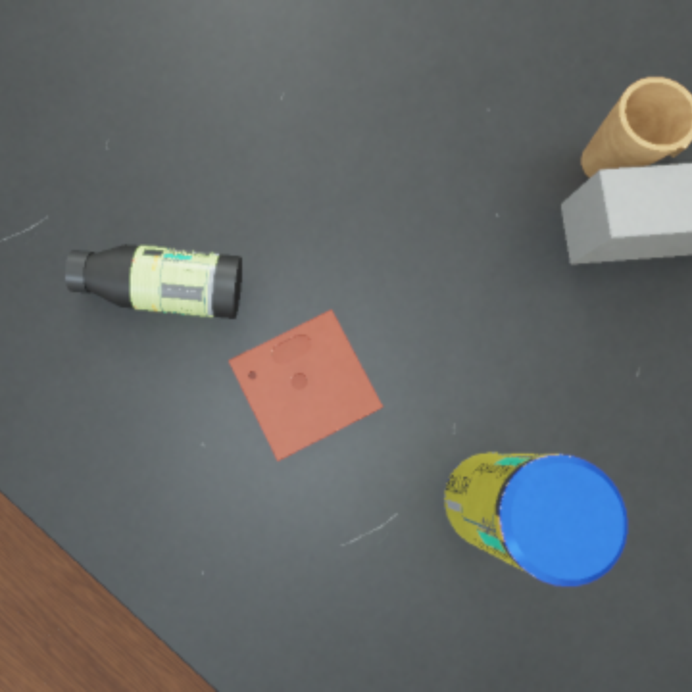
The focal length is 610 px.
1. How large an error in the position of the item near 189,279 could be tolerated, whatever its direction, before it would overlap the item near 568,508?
~0.188 m.
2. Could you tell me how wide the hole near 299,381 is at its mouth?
~0.012 m.
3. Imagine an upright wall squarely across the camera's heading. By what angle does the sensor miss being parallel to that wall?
~79 degrees.
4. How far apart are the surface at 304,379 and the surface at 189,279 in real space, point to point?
~0.110 m.
